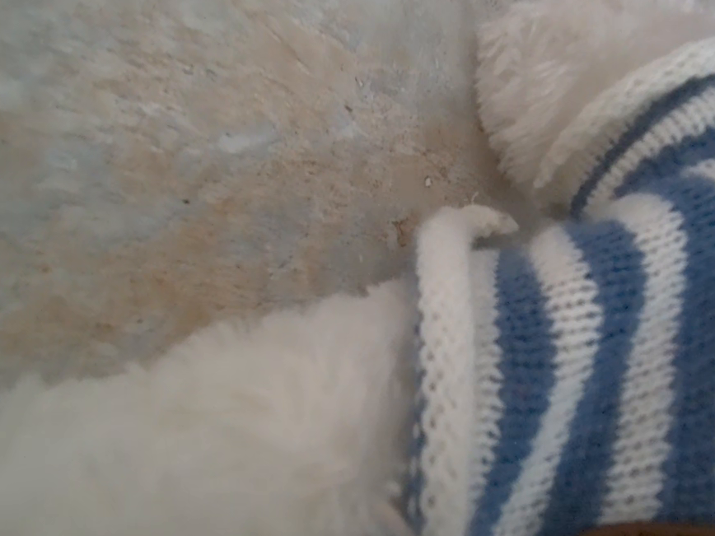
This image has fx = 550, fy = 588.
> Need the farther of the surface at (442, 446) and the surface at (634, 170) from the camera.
The surface at (634, 170).
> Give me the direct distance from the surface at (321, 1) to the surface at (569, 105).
Approx. 5.4 centimetres.
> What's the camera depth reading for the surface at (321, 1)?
Approx. 11.2 centimetres.
